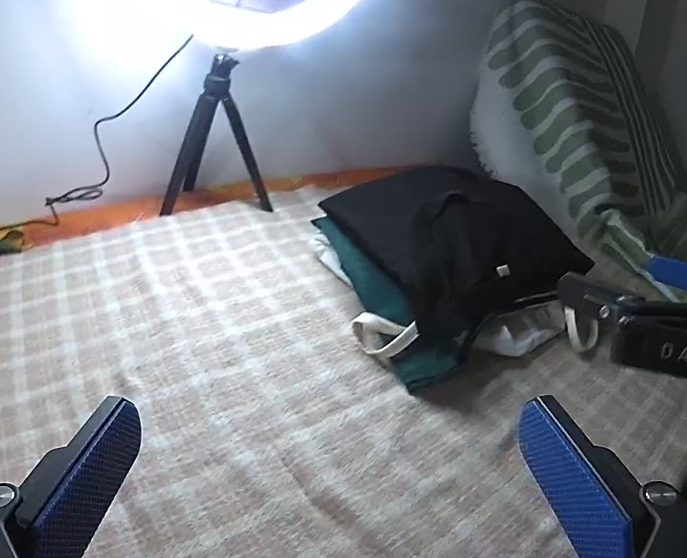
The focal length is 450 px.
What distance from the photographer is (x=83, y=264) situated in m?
0.41

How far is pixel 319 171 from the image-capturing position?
27.83 inches

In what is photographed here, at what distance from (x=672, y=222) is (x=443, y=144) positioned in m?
0.61

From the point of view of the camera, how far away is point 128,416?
0.10m

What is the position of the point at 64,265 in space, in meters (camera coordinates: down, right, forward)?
(-0.013, -0.291, 0.406)

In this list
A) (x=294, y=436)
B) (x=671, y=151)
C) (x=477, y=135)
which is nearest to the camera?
(x=294, y=436)

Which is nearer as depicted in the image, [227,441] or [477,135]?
[227,441]

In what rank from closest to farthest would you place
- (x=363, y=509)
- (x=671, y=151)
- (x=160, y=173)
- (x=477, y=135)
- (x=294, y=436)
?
(x=363, y=509), (x=294, y=436), (x=160, y=173), (x=477, y=135), (x=671, y=151)

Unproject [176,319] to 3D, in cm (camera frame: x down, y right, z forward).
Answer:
(3.6, -14.5, 37.0)

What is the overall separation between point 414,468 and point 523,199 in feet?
1.09

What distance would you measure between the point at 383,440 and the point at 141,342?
0.679ft

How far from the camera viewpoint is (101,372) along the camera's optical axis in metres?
0.31

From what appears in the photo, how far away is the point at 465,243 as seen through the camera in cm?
40.3

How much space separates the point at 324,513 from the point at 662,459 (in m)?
0.30

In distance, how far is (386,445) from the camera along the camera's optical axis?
29.8 cm

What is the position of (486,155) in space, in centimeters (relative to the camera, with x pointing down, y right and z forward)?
(-22.5, 26.3, 77.2)

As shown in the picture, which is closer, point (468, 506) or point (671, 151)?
point (468, 506)

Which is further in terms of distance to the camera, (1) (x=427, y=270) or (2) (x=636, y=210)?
(2) (x=636, y=210)

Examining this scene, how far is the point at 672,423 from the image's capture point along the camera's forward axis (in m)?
0.34

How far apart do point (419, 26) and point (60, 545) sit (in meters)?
0.77

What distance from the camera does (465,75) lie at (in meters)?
0.76

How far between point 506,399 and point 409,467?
11.3 centimetres

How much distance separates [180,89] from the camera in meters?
0.50
